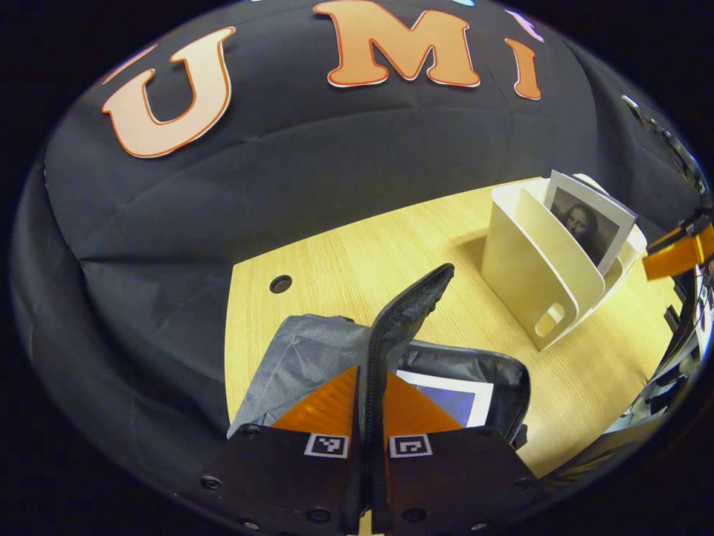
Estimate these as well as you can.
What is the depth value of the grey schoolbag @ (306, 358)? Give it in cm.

Somewhere near 33.8 centimeters.

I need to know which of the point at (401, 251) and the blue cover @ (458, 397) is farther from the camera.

The point at (401, 251) is more distant.

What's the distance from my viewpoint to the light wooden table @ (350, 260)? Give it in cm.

About 53.7 centimeters from the camera.

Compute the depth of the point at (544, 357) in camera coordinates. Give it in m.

0.278 meters or so.

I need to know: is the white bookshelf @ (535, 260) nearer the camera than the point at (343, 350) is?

yes

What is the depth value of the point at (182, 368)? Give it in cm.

Maybe 53.8 centimeters.

